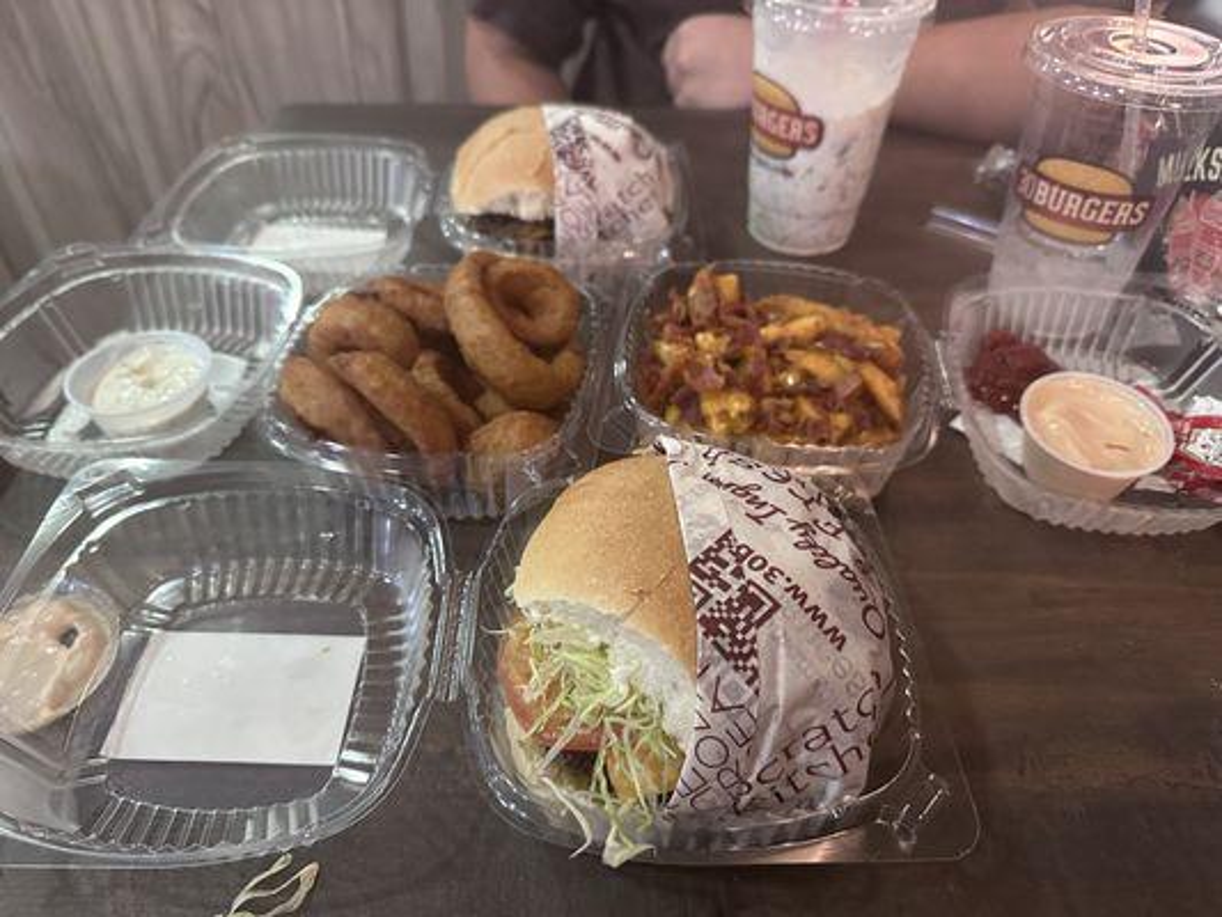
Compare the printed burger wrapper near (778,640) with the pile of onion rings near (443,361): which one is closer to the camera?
printed burger wrapper
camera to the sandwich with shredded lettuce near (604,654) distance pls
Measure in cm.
36.3
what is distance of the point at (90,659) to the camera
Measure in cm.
42.3
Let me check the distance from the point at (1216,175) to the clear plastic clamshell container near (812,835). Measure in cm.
34.7
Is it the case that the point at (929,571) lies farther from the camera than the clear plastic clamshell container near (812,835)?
Yes
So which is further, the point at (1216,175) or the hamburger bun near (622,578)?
point at (1216,175)
